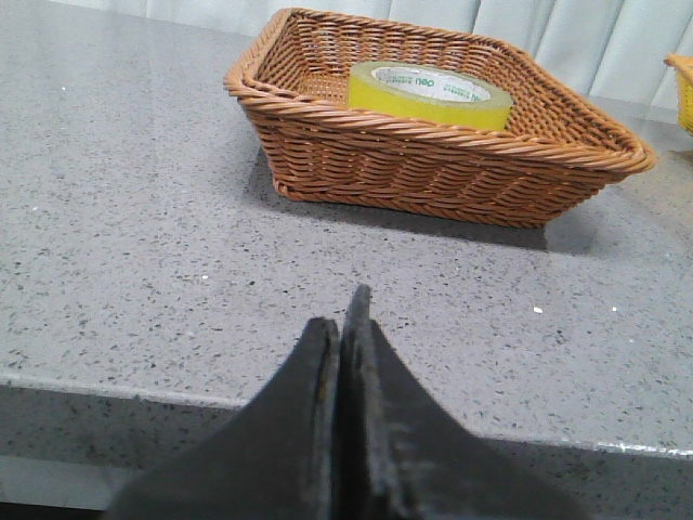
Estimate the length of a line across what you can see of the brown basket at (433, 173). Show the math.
Physical size ≈ 23.1 cm
Edge pixels: (230, 94), (653, 153)
Apparent size = √((653 - 230)² + (153 - 94)²) = 427 px
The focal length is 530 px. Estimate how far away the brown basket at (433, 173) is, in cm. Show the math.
Distance from the camera = focal length · physical size / apparent size = 530 · 23.1 / 427 = 28.7 cm
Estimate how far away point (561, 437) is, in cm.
19.1
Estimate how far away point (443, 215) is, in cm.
32.3
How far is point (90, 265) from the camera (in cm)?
23.1
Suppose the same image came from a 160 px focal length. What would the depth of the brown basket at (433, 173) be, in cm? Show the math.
Distance from the camera = focal length · physical size / apparent size = 160 · 23.1 / 427 = 8.7 cm
